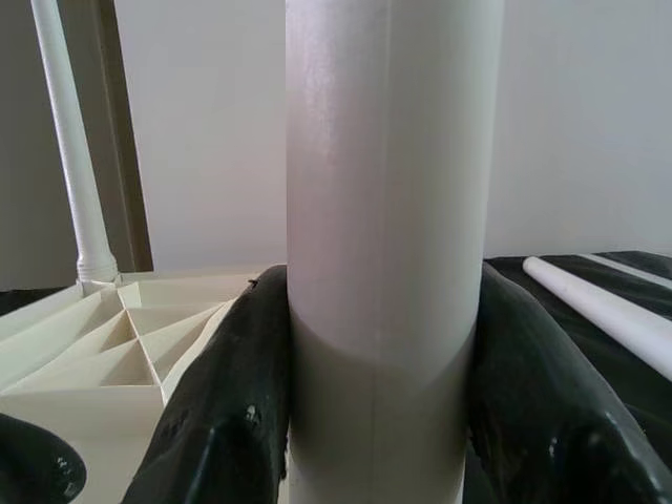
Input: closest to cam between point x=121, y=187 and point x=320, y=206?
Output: point x=320, y=206
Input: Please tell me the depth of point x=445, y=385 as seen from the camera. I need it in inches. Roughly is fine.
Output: about 3 inches
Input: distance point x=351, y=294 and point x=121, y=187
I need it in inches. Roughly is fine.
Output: about 29 inches
